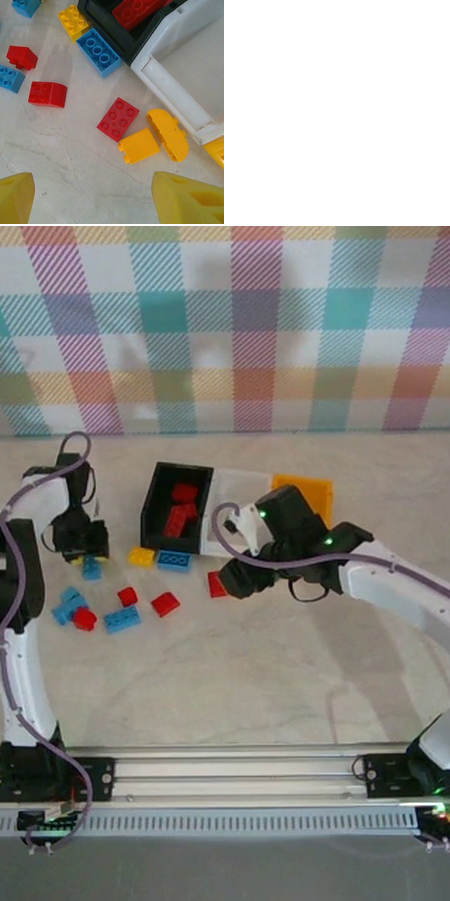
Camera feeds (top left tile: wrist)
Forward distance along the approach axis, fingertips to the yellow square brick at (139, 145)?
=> Approximately 4.3 in.
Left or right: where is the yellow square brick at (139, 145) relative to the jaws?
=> Right for the yellow square brick at (139, 145).
